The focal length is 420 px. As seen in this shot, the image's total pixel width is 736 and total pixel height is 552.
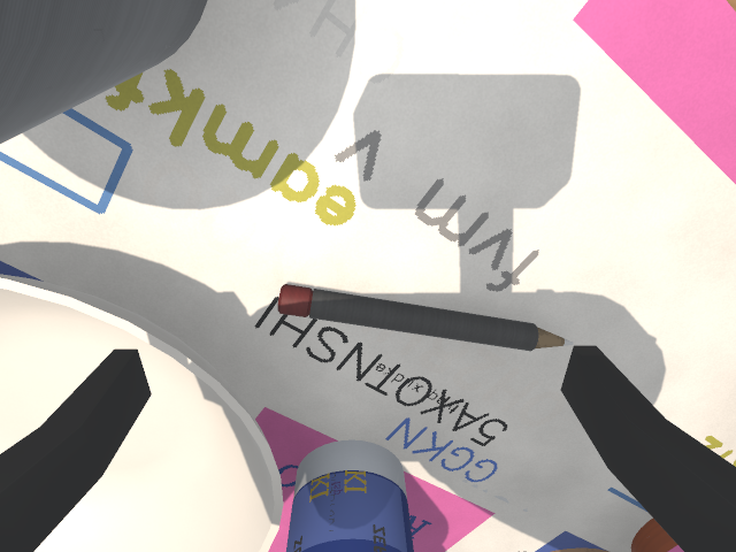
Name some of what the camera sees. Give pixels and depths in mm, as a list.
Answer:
- bowl [169,451]: 175 mm
- pen [414,319]: 142 mm

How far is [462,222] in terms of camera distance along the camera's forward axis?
0.137 m

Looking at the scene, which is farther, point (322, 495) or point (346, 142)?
point (322, 495)

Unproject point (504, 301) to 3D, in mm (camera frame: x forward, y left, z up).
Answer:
(151, -49, -9)

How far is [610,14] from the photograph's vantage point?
111 mm

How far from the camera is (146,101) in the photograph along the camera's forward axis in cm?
11.7

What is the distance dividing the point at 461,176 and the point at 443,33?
3.9 cm

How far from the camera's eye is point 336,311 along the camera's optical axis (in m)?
0.139

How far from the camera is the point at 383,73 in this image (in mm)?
116

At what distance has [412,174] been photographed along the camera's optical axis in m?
0.129

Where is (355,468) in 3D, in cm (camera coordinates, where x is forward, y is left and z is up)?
(16.9, 0.5, -7.7)

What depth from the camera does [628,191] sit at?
134mm

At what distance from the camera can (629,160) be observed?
12.9 centimetres

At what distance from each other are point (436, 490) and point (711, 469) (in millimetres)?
151

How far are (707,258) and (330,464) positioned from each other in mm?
159

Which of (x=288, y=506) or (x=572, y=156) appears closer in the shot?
(x=572, y=156)

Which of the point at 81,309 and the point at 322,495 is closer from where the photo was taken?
the point at 81,309

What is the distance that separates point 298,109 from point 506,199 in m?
0.069
